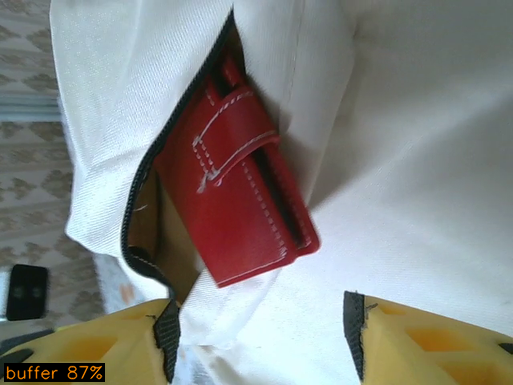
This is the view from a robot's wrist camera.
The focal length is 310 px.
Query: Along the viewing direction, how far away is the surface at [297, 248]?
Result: Somewhere near 117 mm.
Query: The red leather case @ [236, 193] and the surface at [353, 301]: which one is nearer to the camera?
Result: Should be the surface at [353, 301].
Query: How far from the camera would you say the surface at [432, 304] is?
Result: It's roughly 123 mm from the lens.
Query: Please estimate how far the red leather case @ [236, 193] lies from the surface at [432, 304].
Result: The distance is about 89 mm.
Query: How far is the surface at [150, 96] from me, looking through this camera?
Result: Somewhere near 123 mm.
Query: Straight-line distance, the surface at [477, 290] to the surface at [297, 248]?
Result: Roughly 66 mm.
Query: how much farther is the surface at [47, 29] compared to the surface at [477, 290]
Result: About 414 mm.
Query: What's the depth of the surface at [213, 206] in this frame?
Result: Somewhere near 136 mm.
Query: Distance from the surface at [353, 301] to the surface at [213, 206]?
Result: I get 72 mm.
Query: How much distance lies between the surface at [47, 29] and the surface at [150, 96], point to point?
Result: About 565 mm, straight-line.
